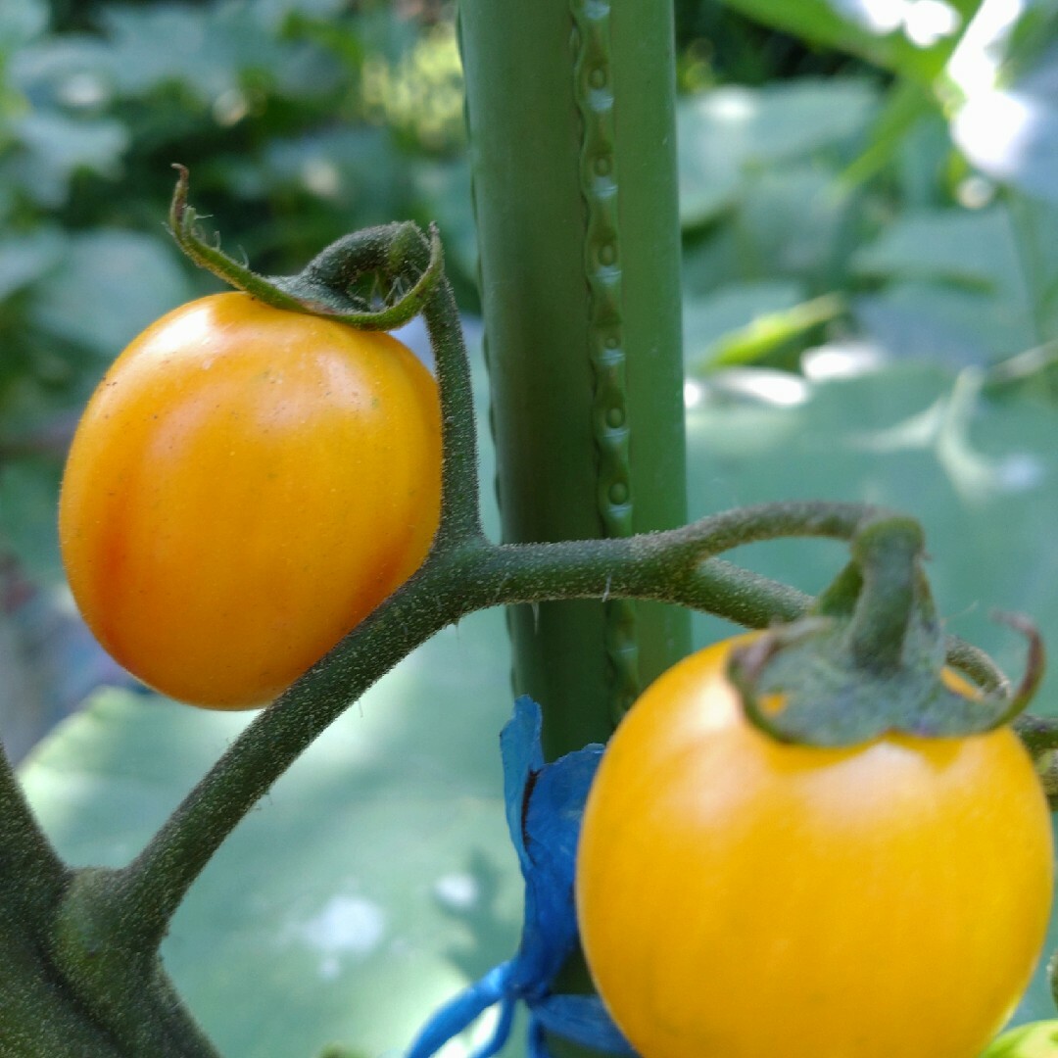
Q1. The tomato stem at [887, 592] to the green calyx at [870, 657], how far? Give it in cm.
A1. 0.4 cm

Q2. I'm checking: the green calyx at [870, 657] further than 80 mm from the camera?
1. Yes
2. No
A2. 1

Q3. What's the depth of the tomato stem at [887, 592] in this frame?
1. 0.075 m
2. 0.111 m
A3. 2

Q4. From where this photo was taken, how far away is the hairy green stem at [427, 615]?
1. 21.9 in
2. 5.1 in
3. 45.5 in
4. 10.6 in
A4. 2

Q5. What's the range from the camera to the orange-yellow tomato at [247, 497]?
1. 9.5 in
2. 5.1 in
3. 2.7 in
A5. 2

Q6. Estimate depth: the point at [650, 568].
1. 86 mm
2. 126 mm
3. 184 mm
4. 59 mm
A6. 2

